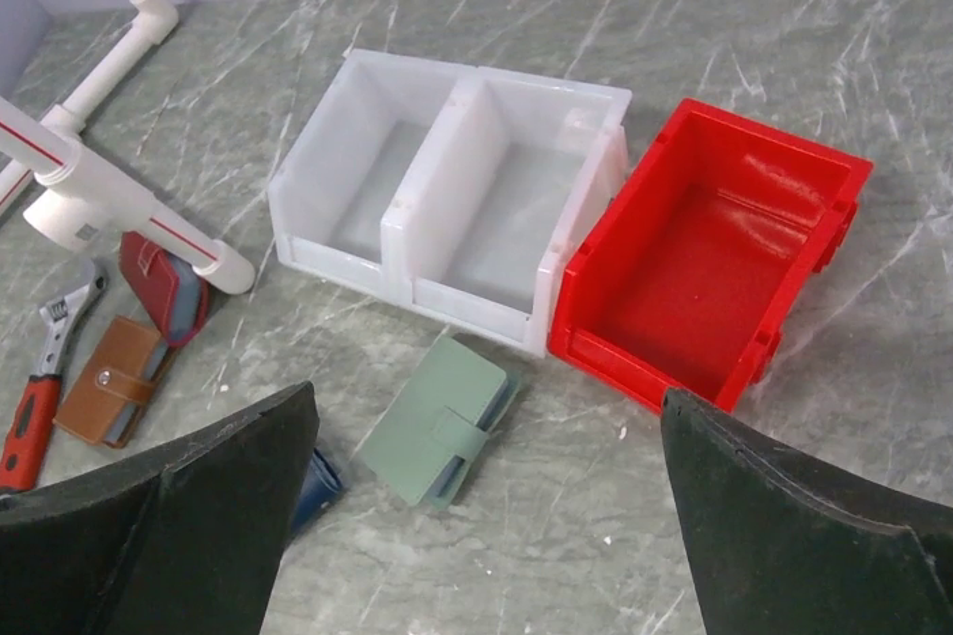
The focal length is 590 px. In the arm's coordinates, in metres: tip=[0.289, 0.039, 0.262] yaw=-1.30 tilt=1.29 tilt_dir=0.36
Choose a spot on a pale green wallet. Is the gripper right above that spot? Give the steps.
Pale green wallet: at (423, 445)
Where the gripper would land: (615, 505)
Gap right in the image ~ -0.119 m
Gap up in the image ~ 0.038 m
Image right, in the arm's axes = (cos(yaw), sin(yaw)) = (cos(-1.30), sin(-1.30)) = (0.267, -0.964)
Image up, in the arm's axes = (-sin(yaw), cos(yaw)) = (0.964, 0.267)
Move = gap right * image right + gap up * image up = -0.119 * (0.267, -0.964) + 0.038 * (0.964, 0.267) = (0.005, 0.125) m
Goal = tip + move = (0.289, 0.039) + (0.005, 0.125) = (0.294, 0.164) m
Distance to move = sqrt(0.005**2 + 0.125**2) = 0.125 m
Lined up (within 0.02 m)? 0.125 >= 0.02, so no
